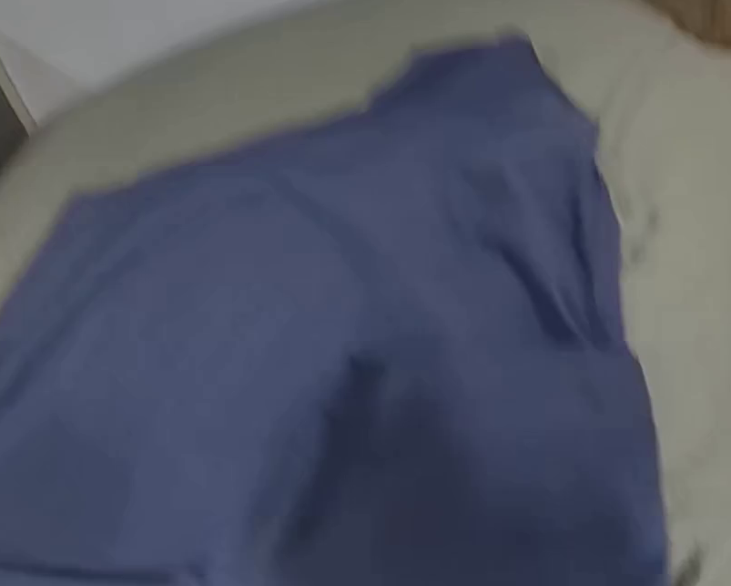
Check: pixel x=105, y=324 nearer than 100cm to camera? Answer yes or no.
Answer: yes
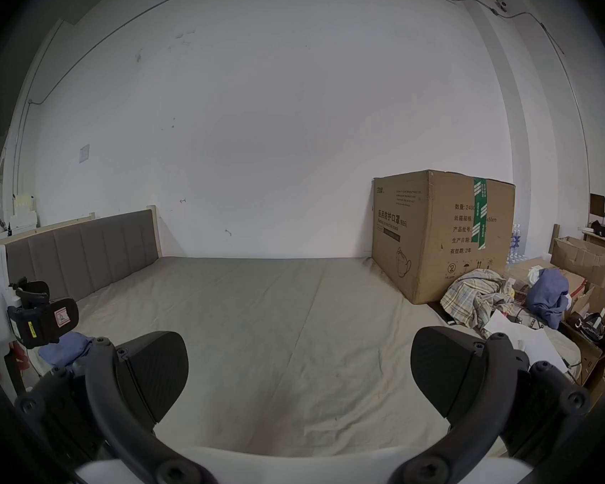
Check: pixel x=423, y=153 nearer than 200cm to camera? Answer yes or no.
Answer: yes
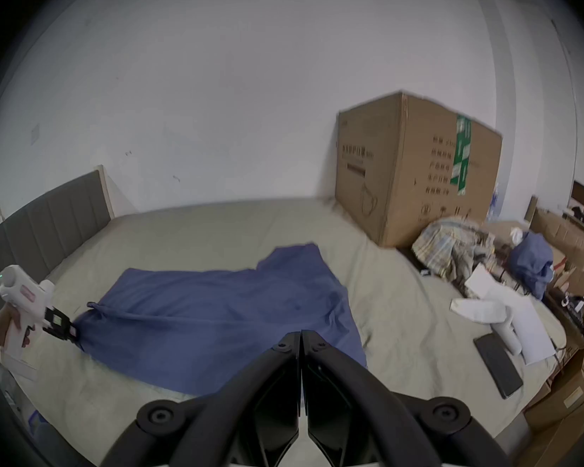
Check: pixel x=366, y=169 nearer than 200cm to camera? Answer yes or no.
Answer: yes
